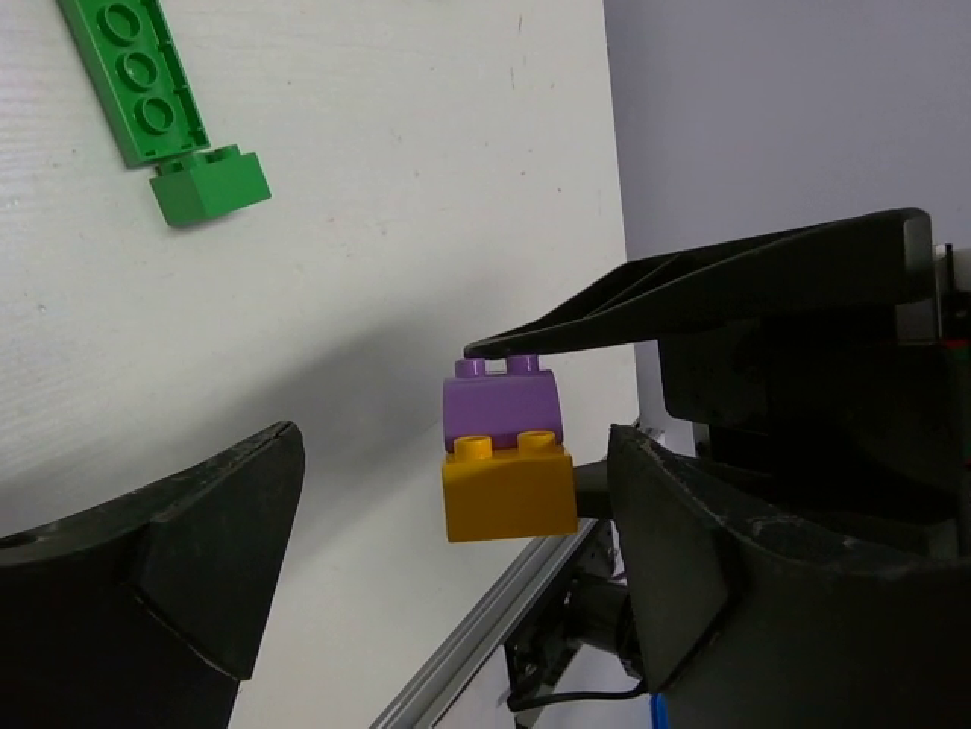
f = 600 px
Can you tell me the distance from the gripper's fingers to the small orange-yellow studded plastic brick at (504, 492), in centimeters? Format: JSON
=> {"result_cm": 1.9}
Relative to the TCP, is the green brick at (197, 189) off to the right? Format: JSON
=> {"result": false}
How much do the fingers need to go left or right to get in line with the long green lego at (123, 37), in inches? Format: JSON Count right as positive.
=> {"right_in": -4.9}
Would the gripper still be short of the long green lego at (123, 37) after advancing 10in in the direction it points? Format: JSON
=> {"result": false}
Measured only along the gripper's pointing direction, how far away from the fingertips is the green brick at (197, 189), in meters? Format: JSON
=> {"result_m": 0.113}
